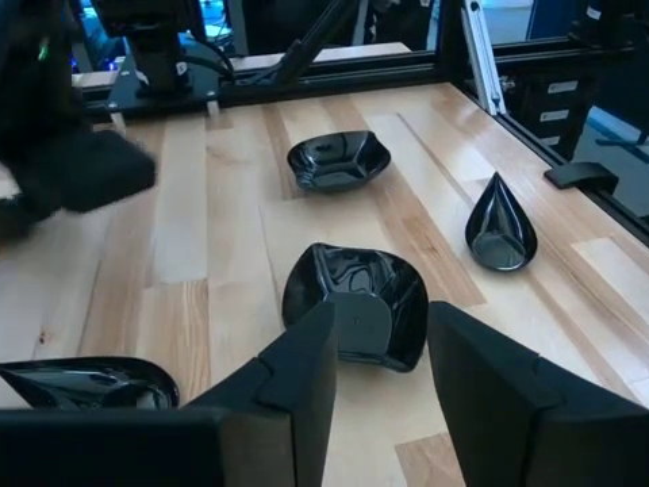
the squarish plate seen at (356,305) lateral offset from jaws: left 4 mm
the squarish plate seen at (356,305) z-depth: 259 mm
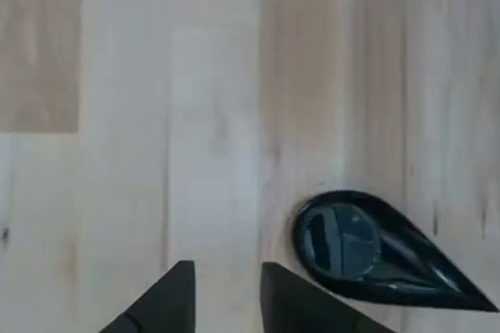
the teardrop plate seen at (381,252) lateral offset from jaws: right 80 mm
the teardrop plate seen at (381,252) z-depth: 195 mm
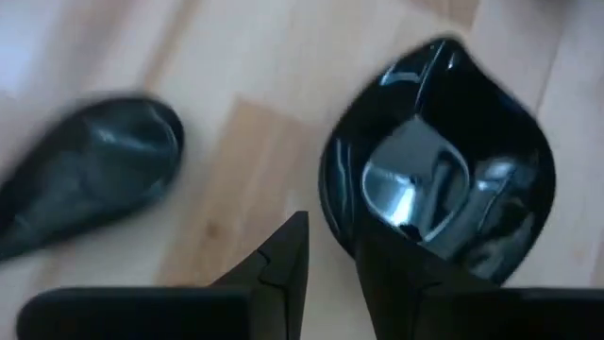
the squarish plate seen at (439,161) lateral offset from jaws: right 39 mm
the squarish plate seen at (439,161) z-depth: 111 mm
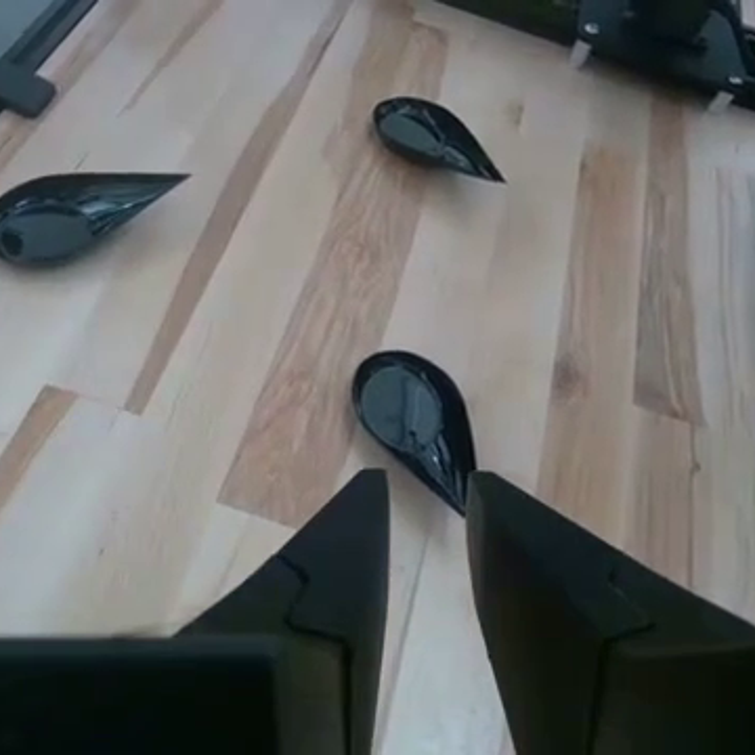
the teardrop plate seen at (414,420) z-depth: 304 mm
